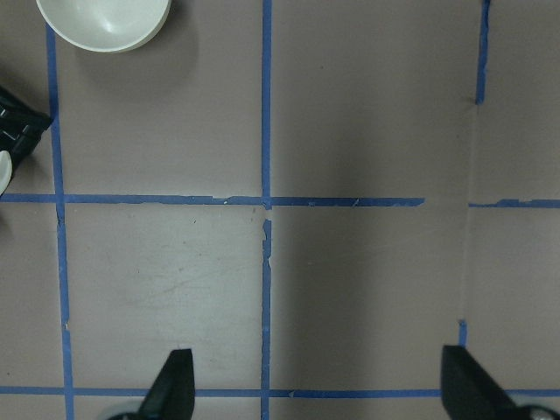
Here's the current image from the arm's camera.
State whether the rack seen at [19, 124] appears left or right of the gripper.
left
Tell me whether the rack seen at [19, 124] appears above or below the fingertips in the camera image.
above
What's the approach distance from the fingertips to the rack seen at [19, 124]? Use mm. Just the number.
303
